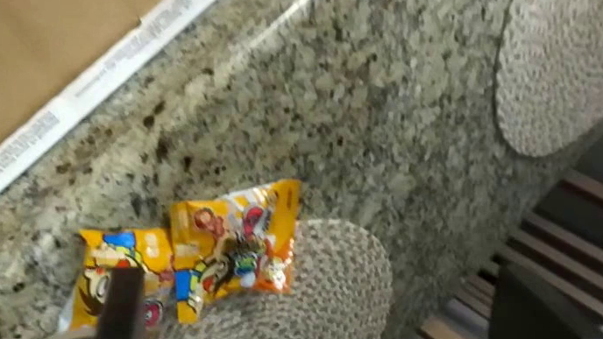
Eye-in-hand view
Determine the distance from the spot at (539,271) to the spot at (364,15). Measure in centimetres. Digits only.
104.7
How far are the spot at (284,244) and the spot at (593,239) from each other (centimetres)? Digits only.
115.7
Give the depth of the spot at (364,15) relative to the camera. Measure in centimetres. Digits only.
47.5
